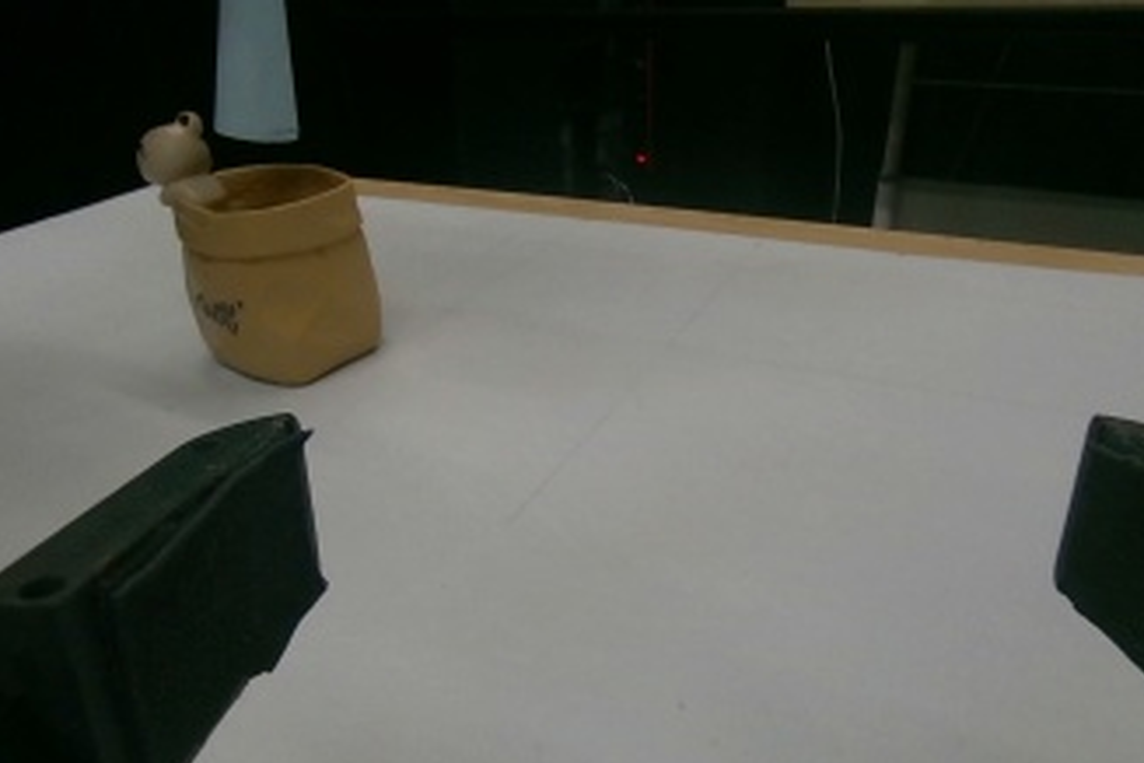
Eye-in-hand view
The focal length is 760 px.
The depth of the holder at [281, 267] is 0.302 m.
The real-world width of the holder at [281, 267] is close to 0.075 m.
